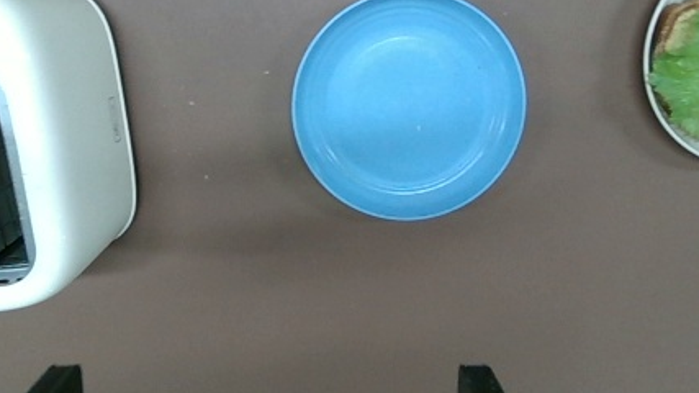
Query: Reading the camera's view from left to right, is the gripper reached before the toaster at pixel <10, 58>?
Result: no
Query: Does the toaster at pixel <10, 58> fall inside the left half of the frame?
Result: yes
